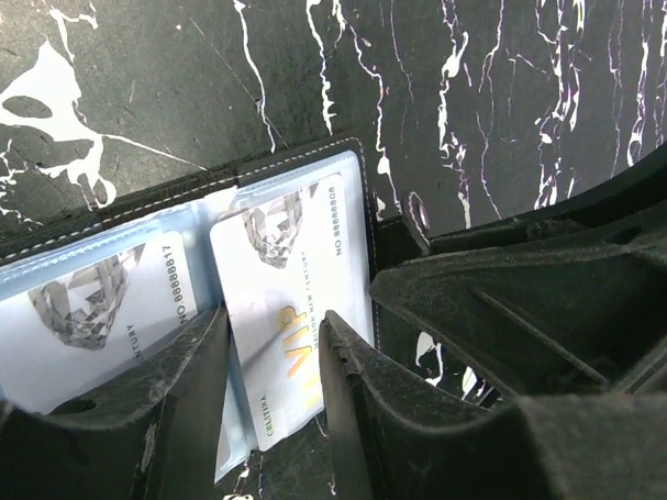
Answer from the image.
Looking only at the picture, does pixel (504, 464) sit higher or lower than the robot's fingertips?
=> Lower
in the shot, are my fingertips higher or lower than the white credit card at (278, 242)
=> Lower
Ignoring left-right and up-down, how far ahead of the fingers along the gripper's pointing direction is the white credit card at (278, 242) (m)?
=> 0.019
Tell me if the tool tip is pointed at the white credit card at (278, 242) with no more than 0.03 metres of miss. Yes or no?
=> Yes
